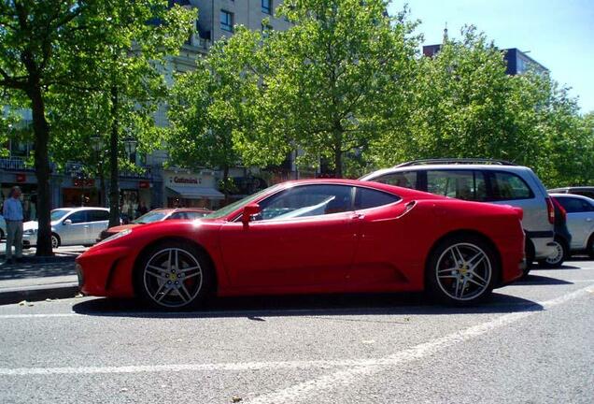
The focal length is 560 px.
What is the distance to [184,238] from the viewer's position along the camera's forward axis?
5.65m

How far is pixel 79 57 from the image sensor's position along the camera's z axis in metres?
14.5

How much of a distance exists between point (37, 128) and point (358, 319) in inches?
483

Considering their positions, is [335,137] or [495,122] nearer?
[335,137]

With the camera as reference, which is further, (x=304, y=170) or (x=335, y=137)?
(x=304, y=170)

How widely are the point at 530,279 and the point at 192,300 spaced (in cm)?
547

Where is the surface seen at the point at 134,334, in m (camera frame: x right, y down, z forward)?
(-1.39, 1.13, 4.79)

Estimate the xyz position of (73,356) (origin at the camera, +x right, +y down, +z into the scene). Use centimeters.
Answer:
(-165, 114, 414)

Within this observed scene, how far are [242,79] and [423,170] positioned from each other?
86.4ft

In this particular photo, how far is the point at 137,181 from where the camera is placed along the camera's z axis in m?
39.0

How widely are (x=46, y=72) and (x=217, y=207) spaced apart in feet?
93.9

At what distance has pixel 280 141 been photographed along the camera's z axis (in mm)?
24547

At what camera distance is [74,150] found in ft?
81.7

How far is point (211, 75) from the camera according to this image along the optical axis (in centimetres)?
3412

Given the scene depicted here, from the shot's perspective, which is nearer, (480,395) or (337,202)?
(480,395)

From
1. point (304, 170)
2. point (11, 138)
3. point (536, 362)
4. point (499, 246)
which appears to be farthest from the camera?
point (304, 170)

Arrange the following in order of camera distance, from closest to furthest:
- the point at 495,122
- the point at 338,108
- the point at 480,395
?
the point at 480,395 < the point at 338,108 < the point at 495,122

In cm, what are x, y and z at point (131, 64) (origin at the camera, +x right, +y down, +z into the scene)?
(-460, -383, 1558)

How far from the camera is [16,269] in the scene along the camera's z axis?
1180 cm

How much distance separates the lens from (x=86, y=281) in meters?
5.71

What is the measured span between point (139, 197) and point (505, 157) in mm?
24512

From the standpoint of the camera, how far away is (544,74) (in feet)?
143

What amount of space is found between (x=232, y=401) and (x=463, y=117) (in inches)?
1122
